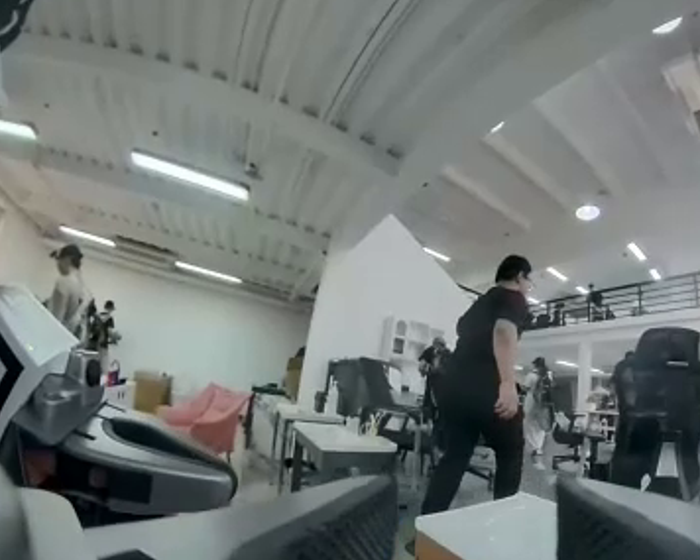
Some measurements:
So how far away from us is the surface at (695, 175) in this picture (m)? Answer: Looks like 3.352 metres.
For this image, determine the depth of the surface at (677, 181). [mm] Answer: It's about 3748 millimetres away.
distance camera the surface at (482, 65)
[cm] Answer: Close to 157.3 centimetres.
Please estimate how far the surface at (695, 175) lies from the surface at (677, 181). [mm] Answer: About 419 millimetres apart.
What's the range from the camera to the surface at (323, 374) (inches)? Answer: About 144.9 inches.
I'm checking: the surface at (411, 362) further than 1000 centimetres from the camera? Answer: no
